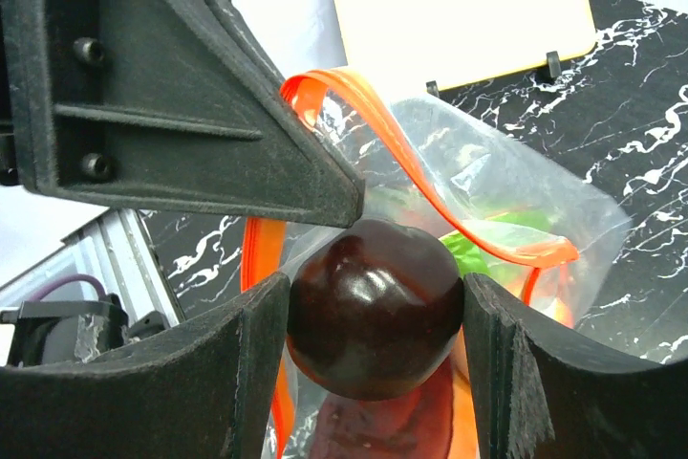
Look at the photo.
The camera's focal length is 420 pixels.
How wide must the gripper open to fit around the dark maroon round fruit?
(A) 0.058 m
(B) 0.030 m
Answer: A
